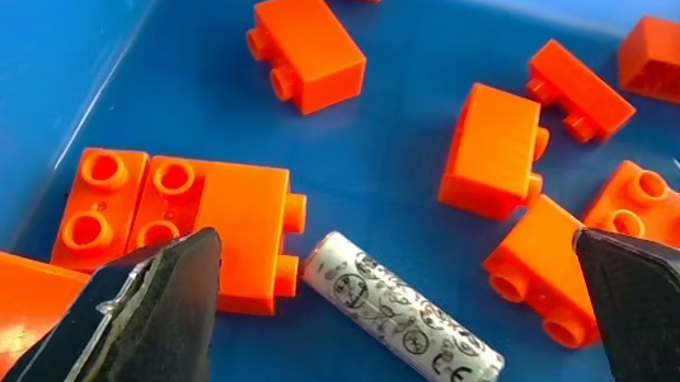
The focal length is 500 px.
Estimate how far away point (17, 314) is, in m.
0.08
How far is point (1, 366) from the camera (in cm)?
7.7
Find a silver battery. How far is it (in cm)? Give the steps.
Location: (370, 295)
Edge pixels: (384, 343), (421, 294)
Size in pixels = sqrt((421 - 384)^2 + (343 - 294)^2) = 61 px
True size: about 1.3 cm
Depth = focal length * true size / size in pixels = 500 * 1.3 / 61 = 10.7 cm
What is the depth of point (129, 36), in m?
0.15
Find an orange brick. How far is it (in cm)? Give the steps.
Location: (497, 142)
Edge pixels: (483, 215), (515, 96)
Size in pixels = sqrt((515 - 483)^2 + (215 - 96)^2) = 123 px
True size: about 3.4 cm
Depth = focal length * true size / size in pixels = 500 * 3.4 / 123 = 13.8 cm
